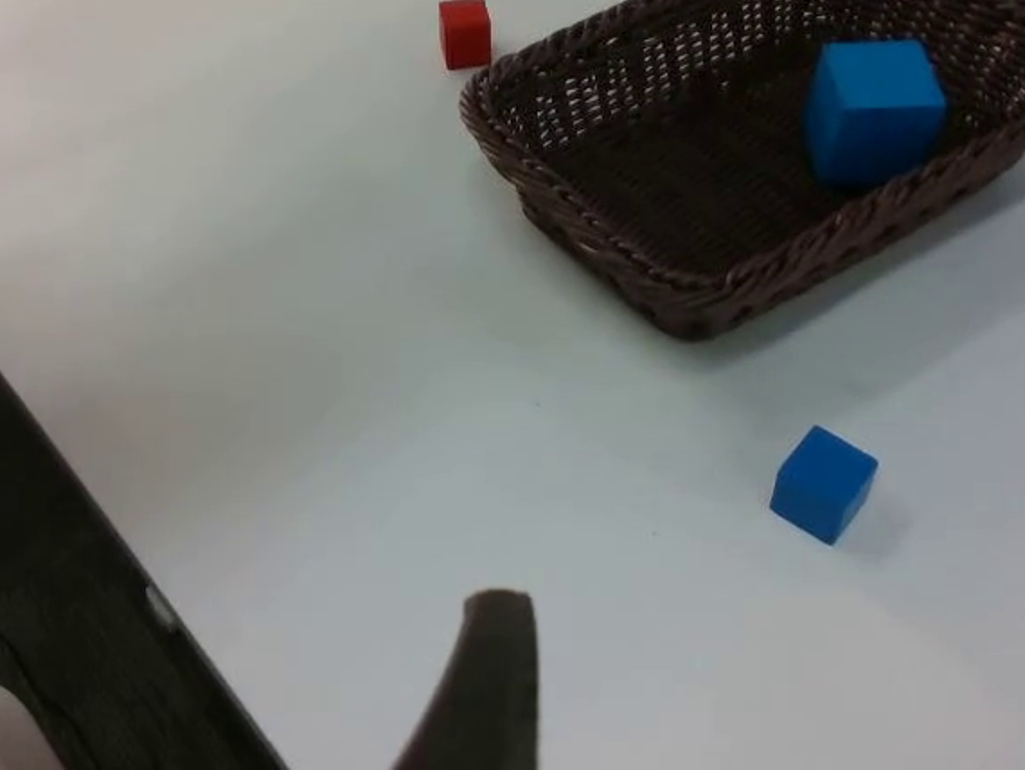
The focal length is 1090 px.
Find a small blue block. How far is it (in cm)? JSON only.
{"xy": [822, 490], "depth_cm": 42.4}
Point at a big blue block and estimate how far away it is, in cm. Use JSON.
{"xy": [874, 114], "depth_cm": 52.8}
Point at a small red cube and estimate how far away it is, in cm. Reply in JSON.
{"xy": [466, 31], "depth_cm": 65.6}
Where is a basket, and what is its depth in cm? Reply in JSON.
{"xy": [642, 130], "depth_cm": 60.5}
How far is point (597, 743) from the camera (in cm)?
39.4
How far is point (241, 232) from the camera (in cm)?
58.8
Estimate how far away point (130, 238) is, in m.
0.59
